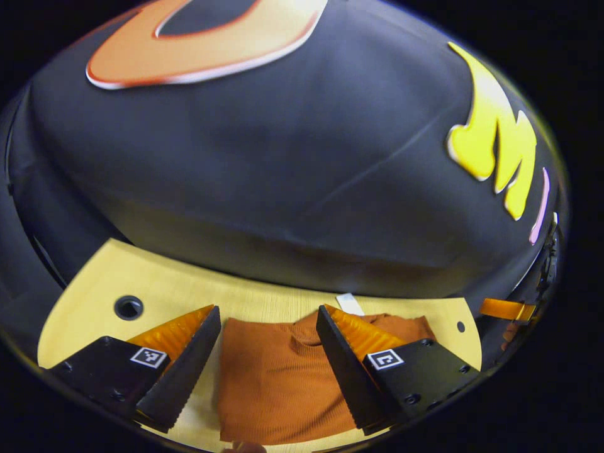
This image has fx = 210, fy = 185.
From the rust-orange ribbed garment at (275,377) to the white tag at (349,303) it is 234 mm.
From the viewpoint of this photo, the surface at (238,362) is 240 mm away.
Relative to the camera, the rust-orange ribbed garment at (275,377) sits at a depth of 241 mm.
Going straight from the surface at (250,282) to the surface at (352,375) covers 363 mm.
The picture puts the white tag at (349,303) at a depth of 403 mm.
